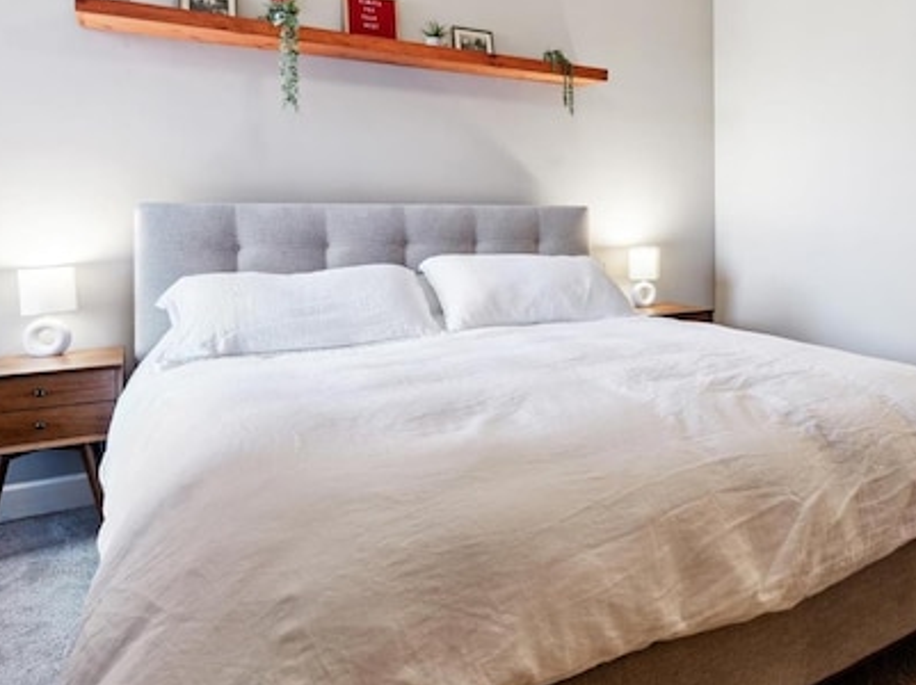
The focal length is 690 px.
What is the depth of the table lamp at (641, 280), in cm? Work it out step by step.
Opposite edges: (643, 245), (643, 308)
Physical span ≈ 35.6 cm
Apparent span = 308 - 245 = 63 px
Distance = focal length · physical span / apparent span = 690 · 35.6 / 63 = 389.9 cm
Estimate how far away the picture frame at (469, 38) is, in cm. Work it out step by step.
Opposite edges: (450, 35), (494, 43)
Physical span ≈ 23.4 cm
Apparent span = √((494 - 450)² + (43 - 35)²) = 45 px
Distance = focal length · physical span / apparent span = 690 · 23.4 / 45 = 358.8 cm
